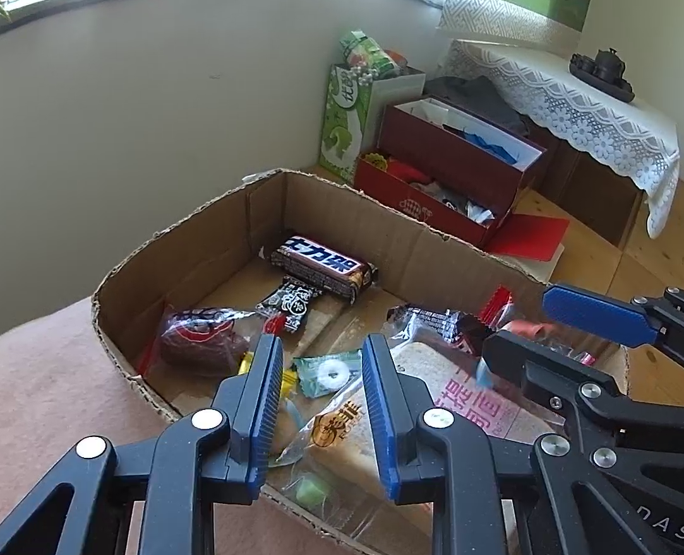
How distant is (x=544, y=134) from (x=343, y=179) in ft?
1.911

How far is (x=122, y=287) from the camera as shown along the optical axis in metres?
0.181

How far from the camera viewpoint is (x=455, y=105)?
31.54 inches

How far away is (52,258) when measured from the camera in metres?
0.532

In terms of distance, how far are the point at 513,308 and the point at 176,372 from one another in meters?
0.197

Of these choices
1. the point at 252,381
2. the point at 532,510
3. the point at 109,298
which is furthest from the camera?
the point at 109,298

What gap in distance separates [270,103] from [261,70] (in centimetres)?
7.7

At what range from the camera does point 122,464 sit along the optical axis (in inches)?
2.62

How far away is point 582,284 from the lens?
72.0 centimetres

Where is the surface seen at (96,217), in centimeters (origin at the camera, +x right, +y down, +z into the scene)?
(-41.7, -9.4, 56.0)

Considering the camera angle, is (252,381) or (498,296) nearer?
(252,381)

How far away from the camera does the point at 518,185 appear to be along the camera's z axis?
2.020 ft

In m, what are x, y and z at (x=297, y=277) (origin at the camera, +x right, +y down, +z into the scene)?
(-0.030, 0.000, 0.261)

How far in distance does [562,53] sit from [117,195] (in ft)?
6.427

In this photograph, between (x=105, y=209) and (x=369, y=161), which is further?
(x=369, y=161)

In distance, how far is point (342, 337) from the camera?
241 millimetres

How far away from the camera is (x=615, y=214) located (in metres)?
1.114

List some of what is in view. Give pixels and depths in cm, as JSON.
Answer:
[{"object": "chocolate bar", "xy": [323, 265], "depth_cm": 24.9}, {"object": "cardboard box", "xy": [204, 218], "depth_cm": 22.2}]
